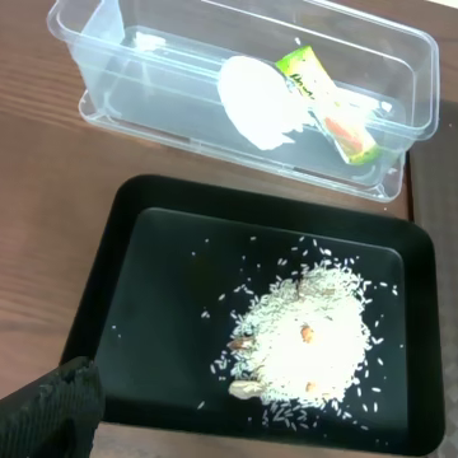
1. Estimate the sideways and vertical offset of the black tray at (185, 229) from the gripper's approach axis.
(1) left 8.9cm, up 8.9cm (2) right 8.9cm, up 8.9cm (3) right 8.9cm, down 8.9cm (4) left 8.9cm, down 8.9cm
(4)
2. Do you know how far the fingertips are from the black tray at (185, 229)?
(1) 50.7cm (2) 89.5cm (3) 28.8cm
(3)
